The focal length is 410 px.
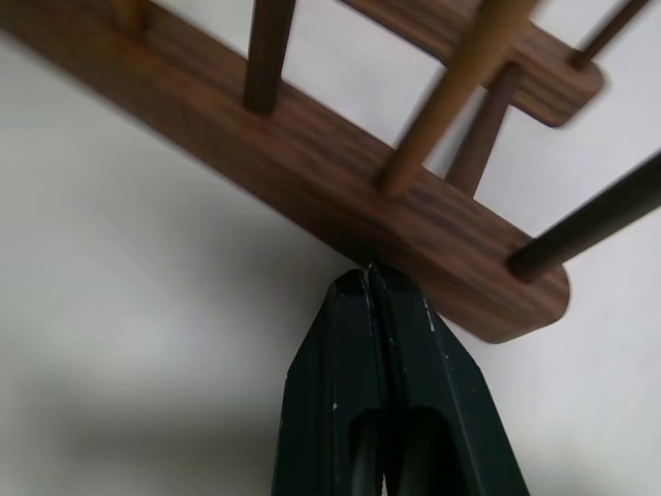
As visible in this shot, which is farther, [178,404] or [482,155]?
[482,155]

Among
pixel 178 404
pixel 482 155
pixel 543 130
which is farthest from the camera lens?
pixel 543 130

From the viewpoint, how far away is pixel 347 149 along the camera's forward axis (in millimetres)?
94

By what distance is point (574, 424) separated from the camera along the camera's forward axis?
4.07 inches

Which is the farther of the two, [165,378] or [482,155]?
[482,155]

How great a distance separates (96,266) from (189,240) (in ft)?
0.068

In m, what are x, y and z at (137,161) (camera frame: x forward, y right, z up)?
(0.102, -0.047, 0.022)

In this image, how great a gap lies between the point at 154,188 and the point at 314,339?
0.058 meters

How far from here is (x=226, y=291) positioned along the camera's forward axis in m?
0.095

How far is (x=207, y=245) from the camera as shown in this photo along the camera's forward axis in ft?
0.320

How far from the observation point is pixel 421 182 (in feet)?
0.316

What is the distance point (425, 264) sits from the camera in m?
0.091

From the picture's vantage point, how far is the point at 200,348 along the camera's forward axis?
0.089 metres

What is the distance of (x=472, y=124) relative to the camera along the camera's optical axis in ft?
0.458

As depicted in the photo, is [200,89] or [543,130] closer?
[200,89]

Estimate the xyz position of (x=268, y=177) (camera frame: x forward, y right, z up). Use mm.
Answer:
(99, -14, 17)

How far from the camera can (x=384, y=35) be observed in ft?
0.521

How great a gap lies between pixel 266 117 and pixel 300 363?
5.8 cm

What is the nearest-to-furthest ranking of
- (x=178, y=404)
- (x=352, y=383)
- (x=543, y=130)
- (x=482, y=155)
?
(x=352, y=383) → (x=178, y=404) → (x=482, y=155) → (x=543, y=130)

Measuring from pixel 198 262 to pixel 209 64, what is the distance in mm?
47

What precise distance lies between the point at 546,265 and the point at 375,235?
0.121 ft

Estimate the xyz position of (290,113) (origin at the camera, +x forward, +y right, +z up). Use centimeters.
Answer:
(9.7, -0.8, 3.2)

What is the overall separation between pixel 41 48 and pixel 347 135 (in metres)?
0.084
